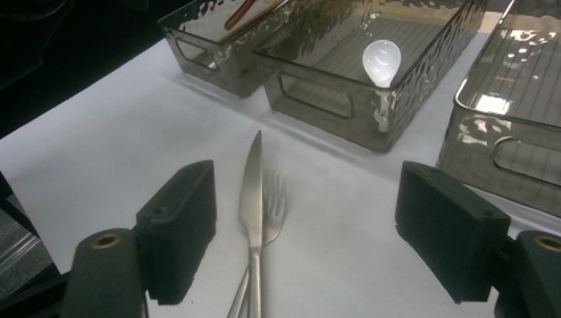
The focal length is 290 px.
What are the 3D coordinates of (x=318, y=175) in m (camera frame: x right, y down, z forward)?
(0.036, 0.016, 0.272)

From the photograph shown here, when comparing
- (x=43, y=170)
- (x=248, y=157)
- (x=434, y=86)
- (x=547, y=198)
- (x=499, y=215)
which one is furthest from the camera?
(x=43, y=170)

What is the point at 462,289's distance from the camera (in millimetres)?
70

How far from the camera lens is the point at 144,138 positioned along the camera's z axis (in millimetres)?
360

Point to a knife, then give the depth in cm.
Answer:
[252,192], 25.4 cm

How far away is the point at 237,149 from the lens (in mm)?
316

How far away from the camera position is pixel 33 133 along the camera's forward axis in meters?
0.416

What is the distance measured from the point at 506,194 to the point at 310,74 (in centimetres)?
18.0

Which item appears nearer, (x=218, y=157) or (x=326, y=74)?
(x=326, y=74)

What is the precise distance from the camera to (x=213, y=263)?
0.237 meters

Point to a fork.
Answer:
[269, 215]

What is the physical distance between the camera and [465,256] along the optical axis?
6.9cm

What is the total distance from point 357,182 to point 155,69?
0.383m

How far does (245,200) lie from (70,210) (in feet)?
0.670

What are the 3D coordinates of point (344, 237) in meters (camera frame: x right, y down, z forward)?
(0.051, 0.063, 0.228)

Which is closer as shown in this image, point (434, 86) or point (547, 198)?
point (547, 198)

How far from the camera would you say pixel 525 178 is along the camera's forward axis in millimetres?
197

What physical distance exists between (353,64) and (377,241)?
23.6 centimetres

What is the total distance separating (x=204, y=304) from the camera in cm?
21.8
